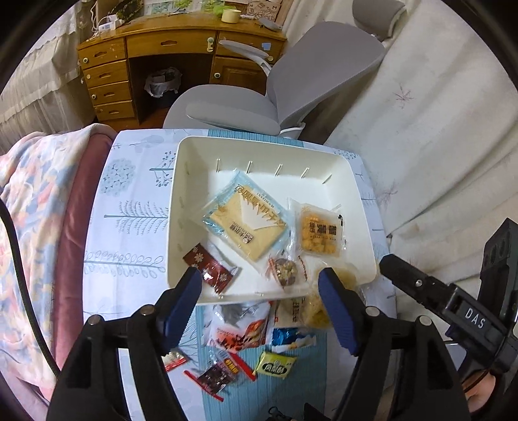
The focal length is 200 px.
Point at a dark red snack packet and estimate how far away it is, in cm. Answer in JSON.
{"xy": [218, 272], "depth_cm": 29.0}
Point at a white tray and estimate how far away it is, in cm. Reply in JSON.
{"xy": [328, 185], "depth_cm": 41.9}
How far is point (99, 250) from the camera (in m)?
0.26
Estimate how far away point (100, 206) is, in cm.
28.6
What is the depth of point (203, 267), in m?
0.29
